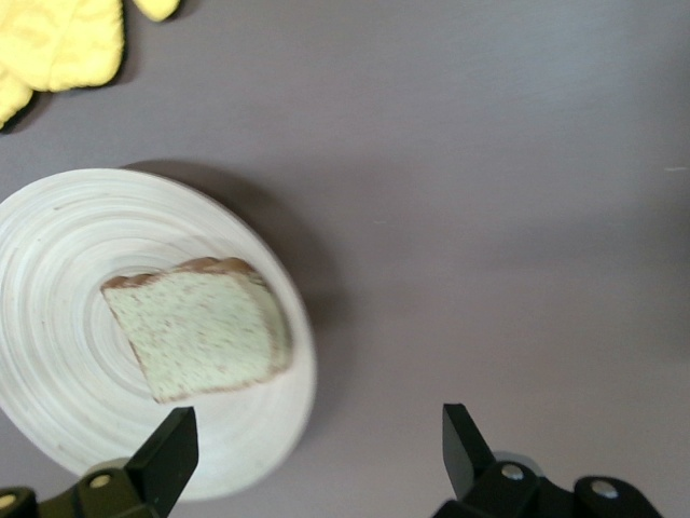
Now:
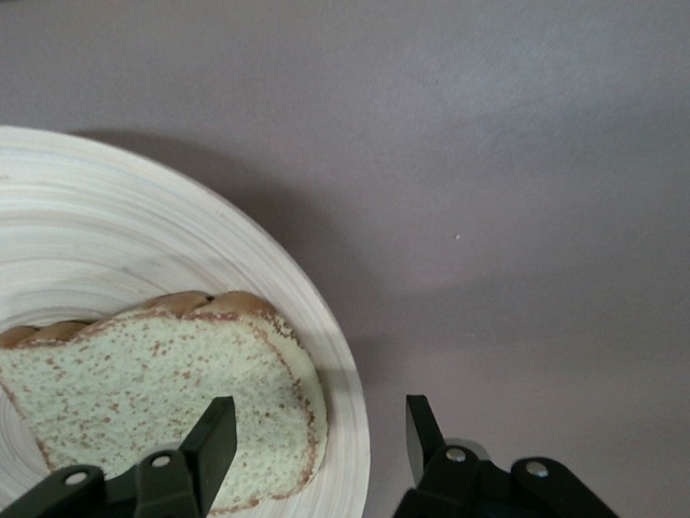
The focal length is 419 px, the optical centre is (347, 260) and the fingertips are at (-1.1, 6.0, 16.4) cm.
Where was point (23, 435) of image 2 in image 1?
[122, 338]
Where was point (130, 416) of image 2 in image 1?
[176, 329]
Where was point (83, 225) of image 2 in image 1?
[146, 218]
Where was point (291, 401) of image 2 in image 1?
[260, 322]
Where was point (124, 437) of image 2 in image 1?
[174, 342]
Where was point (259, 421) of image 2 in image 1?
[244, 334]
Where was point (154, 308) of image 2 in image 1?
[185, 266]
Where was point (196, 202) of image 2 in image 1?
[203, 206]
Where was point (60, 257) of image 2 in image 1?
[136, 236]
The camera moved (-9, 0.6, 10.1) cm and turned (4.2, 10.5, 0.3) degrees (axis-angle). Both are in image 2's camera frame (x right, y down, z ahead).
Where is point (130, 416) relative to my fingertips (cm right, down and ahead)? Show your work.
Same point in image 1: (176, 329)
Lens distortion: small
Without the rotation = (176, 329) rotated by (-4.2, -10.5, -0.3) degrees = (75, 371)
Disparity in x = 75 - 130 = -55 px
Pixels from centre = 75 - 347 = -272 px
Depth = (focal length * move right - pixels from centre * move ahead) / disparity = (419 * (-9) - (-272) * 10.1) / (-55) = (-3771 - (-2747.2)) / (-55) = -1023.8 / (-55) = 18.6 cm
Right of the camera = (x - centre x) * depth / focal length = (130 - 347) * 18.6 / 419 = -9.6 cm
Down from the camera = (y - centre y) * depth / focal length = (416 - 260) * 18.6 / 419 = 6.9 cm
Offset = (right, down, depth) - fingertips = (-9.6, 6.9, 18.6) - (-1.1, 6.0, 16.4) = (-8.5, 0.9, 2.2) cm
Would closing now pinch that exact spot? no
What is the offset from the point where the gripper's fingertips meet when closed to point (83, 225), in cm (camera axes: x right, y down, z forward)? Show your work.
Same point in image 1: (146, 218)
Lens distortion: small
Without the rotation = (146, 218) rotated by (-4.2, -10.5, -0.3) degrees = (42, 247)
Disparity in x = 42 - 83 = -41 px
Pixels from centre = 42 - 347 = -305 px
Depth = (focal length * move right - pixels from centre * move ahead) / disparity = (419 * (-9) - (-305) * 10.1) / (-41) = (-3771 - (-3080.5)) / (-41) = -690.5 / (-41) = 16.8 cm
Right of the camera = (x - centre x) * depth / focal length = (83 - 347) * 16.8 / 419 = -10.6 cm
Down from the camera = (y - centre y) * depth / focal length = (225 - 260) * 16.8 / 419 = -1.4 cm
Offset = (right, down, depth) - fingertips = (-10.6, -1.4, 16.8) - (-1.1, 6.0, 16.4) = (-9.5, -7.4, 0.4) cm
Would closing now pinch that exact spot? no
